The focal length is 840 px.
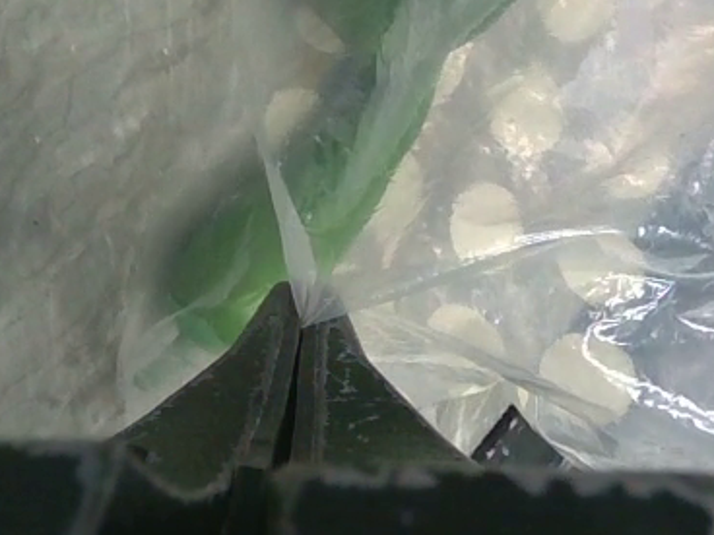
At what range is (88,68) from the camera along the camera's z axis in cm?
17.5

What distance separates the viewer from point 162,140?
0.643 feet

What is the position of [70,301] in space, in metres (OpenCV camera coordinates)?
(-0.063, 0.007, 0.185)

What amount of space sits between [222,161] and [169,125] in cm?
2.0

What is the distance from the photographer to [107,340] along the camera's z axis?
0.644ft

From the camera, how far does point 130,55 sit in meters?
0.184

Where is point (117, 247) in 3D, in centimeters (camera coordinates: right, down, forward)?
(-5.5, -0.5, 19.2)

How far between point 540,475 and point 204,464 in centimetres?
4.6

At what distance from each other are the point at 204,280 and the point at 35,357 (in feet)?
0.143

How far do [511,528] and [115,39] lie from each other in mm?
168

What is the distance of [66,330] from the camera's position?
18.6 cm

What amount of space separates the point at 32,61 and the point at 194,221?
60 millimetres

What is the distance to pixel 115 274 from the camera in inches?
7.61

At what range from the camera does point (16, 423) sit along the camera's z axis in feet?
0.593

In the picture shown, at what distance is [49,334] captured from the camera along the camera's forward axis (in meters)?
0.182

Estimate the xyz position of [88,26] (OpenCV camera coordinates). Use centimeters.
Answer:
(-5.7, -5.1, 17.3)

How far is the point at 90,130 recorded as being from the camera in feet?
0.588

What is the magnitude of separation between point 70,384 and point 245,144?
0.245ft
